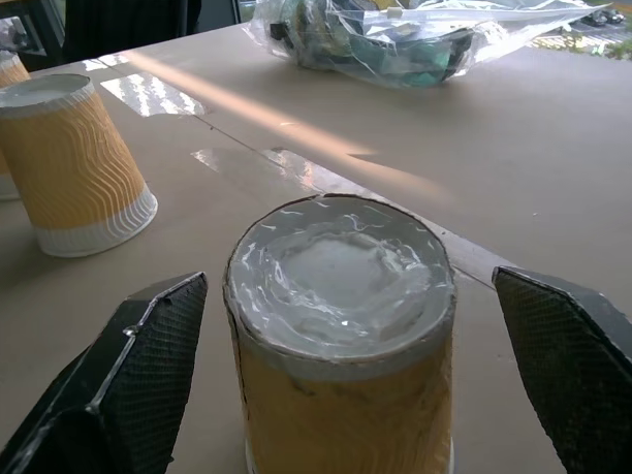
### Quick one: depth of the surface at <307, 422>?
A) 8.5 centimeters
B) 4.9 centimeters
A

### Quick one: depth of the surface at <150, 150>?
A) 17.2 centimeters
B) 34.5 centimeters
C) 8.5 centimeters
B

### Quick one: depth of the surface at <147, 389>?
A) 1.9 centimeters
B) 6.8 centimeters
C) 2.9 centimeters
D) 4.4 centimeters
B

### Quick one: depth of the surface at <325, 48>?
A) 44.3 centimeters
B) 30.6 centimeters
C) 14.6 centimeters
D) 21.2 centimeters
A

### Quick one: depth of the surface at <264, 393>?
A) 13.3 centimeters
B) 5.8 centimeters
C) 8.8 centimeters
C

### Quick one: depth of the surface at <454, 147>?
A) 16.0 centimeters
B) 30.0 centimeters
B

